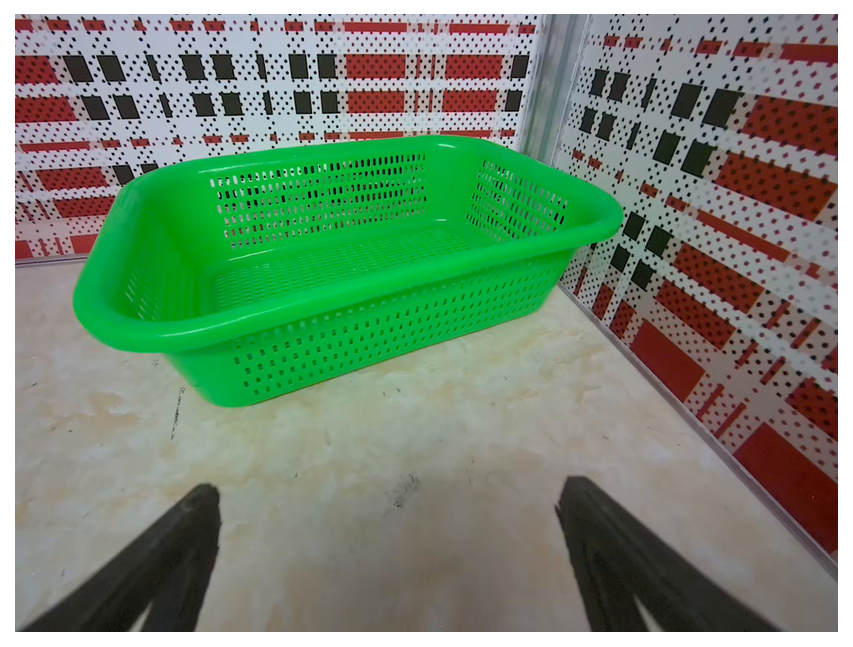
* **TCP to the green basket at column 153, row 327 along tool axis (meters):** 0.09
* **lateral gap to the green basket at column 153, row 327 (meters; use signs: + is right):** -0.12
